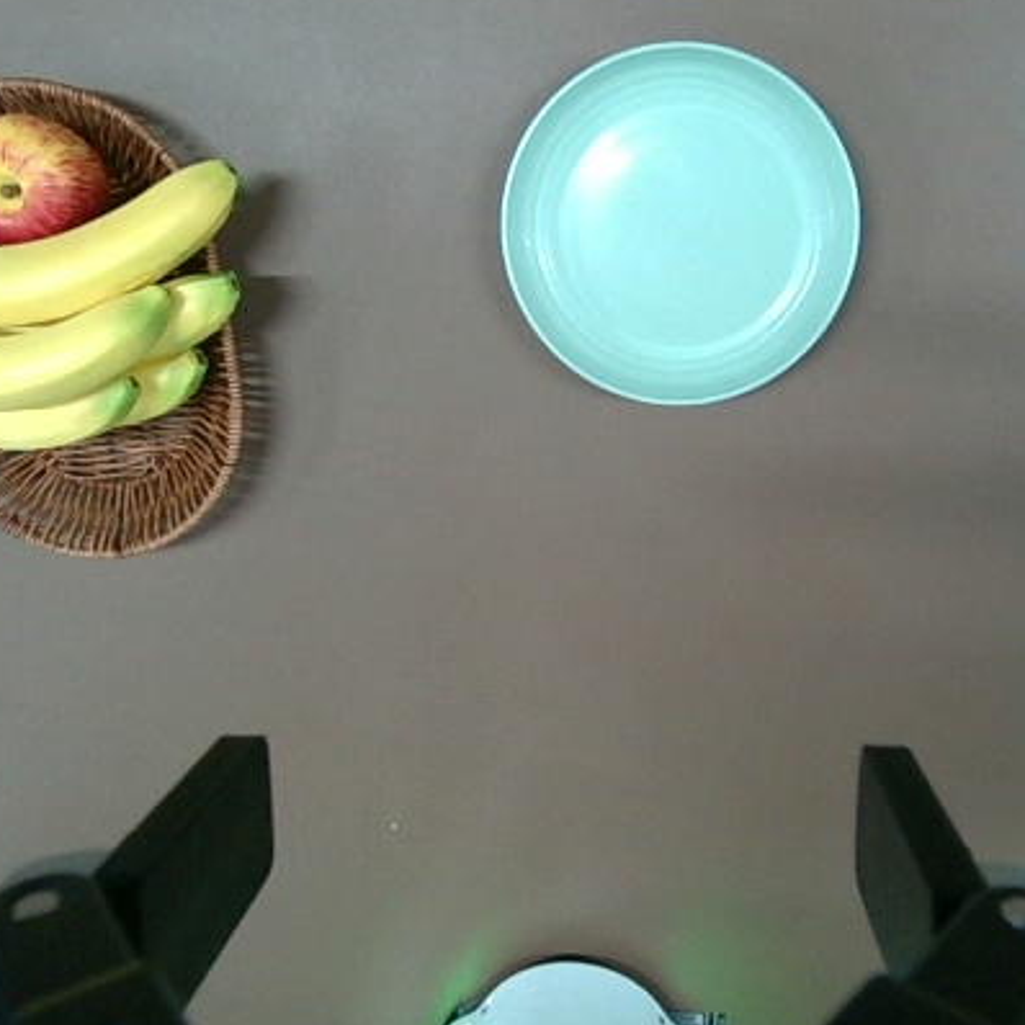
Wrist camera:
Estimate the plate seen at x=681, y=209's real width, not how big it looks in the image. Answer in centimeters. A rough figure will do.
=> 20
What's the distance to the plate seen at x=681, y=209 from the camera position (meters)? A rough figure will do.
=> 0.57
